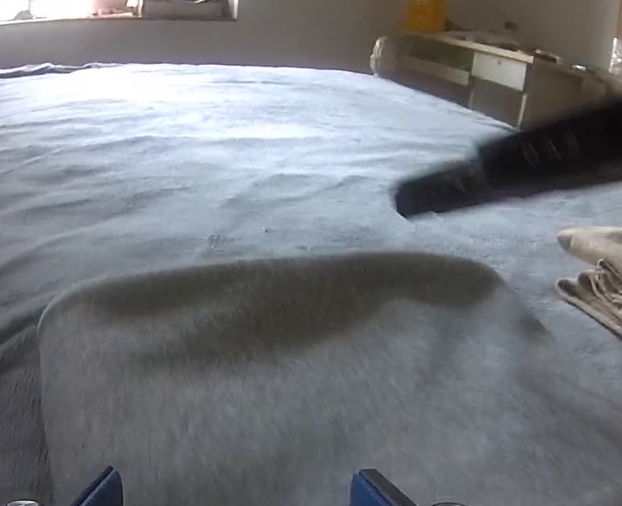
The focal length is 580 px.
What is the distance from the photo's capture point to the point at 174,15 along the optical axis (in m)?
2.175

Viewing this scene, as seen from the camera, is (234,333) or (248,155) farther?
(248,155)

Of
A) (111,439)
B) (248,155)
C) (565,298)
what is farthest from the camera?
(248,155)

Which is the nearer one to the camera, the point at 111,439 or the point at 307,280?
the point at 111,439

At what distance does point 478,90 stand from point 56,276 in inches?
77.63

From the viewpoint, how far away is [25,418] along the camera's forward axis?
219 millimetres

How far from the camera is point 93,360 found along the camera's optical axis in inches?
8.03

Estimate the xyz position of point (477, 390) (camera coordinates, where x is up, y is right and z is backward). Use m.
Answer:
(-0.050, 0.064, -0.211)

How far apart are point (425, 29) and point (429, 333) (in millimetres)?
2291

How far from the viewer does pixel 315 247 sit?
0.428m

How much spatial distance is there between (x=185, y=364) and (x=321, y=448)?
0.062 m

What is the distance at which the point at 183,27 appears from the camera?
6.979 ft

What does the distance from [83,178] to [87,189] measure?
1.49 inches

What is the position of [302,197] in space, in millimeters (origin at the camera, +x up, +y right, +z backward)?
(51, -7, -536)

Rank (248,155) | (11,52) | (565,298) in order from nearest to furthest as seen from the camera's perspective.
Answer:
(565,298) → (248,155) → (11,52)

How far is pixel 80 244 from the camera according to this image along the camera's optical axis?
1.283 ft

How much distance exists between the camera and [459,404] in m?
0.203

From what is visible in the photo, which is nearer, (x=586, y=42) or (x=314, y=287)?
(x=314, y=287)

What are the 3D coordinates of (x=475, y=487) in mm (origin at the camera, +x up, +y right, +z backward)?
(-70, 53, -165)

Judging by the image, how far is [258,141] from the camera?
0.721 metres

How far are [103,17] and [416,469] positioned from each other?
2.258 meters

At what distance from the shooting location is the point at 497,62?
6.304 ft

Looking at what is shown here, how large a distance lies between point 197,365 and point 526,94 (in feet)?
6.218
